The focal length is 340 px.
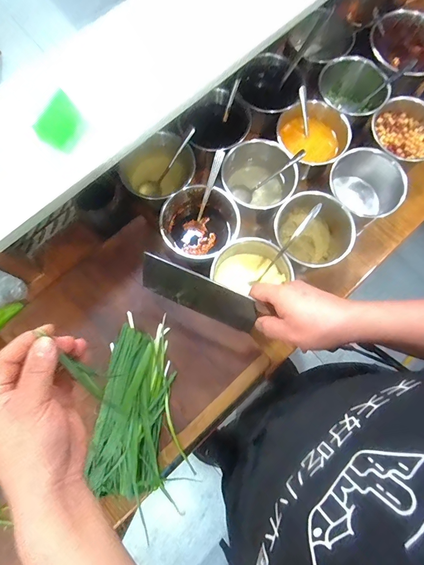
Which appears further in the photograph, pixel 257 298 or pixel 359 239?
pixel 359 239

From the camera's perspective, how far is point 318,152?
0.669m

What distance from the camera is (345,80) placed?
2.298ft

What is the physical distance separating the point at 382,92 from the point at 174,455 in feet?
2.551

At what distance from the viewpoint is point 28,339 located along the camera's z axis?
0.306 m

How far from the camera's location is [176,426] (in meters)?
0.533

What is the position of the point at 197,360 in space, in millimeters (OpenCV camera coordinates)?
(-24, 130, 562)

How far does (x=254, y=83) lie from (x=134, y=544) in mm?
1397

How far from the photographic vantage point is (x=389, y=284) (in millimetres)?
1414

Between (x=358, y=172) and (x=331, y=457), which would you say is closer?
(x=331, y=457)

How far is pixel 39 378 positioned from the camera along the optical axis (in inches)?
11.32

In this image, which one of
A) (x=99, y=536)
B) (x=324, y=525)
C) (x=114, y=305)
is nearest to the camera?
(x=324, y=525)

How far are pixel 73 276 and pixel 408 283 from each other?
1.358m

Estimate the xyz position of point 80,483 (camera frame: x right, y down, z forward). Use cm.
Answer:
(-11.7, 17.9, 30.2)

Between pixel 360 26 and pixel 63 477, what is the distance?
2.945 ft

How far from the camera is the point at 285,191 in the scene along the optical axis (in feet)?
2.160

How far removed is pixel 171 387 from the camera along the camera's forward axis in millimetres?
549

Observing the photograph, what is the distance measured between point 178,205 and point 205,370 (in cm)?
29.3

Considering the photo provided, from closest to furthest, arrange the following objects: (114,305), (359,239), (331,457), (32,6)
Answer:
(331,457) → (114,305) → (359,239) → (32,6)

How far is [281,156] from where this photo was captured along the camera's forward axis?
0.615 m

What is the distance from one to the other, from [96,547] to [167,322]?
324mm

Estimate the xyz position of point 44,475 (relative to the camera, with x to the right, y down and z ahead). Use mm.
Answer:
(-133, 154, 270)

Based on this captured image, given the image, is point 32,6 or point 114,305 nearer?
point 114,305
